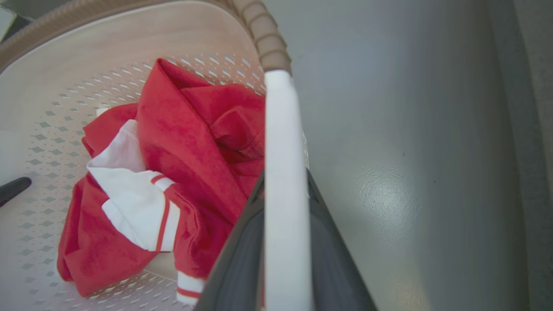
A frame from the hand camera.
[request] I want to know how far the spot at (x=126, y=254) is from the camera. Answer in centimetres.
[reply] 18.8 centimetres
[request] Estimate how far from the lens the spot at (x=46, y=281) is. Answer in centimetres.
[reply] 18.6 centimetres
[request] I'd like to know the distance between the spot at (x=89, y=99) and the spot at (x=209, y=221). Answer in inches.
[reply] 7.7 inches
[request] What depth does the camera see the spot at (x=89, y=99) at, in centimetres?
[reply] 21.0 centimetres
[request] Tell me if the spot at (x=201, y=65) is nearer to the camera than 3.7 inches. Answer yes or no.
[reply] no
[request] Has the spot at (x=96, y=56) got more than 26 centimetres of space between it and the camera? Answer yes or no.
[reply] no
